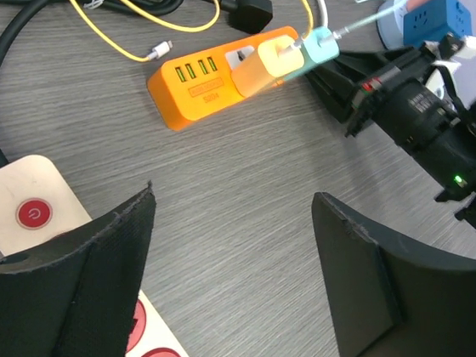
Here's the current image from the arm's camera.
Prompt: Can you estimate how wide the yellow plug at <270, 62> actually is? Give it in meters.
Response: 0.029 m

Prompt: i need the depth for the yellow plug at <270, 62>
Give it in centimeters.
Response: 24.8 cm or so.

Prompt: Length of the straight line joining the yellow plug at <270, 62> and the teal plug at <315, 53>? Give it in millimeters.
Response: I get 55 mm.

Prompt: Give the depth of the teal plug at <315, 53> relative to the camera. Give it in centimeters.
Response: Roughly 28.1 cm.

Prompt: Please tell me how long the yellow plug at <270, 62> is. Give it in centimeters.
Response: Roughly 5.6 cm at its longest.

